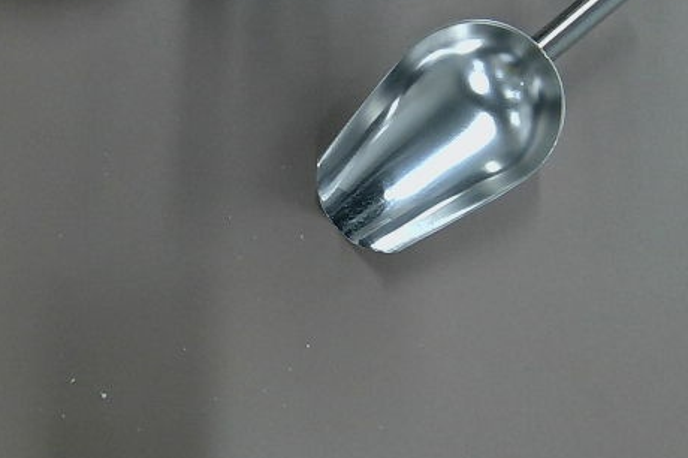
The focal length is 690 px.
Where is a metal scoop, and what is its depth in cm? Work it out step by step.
Position in the image: (462, 118)
Edges: (464, 21), (546, 157)
Span in pixels = sqrt((546 - 464)^2 + (157 - 21)^2) = 159 px
Actual span ≈ 8.8 cm
Distance = focal length * actual span / span in pixels = 690 * 8.8 / 159 = 38.2 cm
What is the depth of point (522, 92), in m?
0.393
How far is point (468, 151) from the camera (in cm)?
39.5
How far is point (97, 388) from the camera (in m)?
0.390
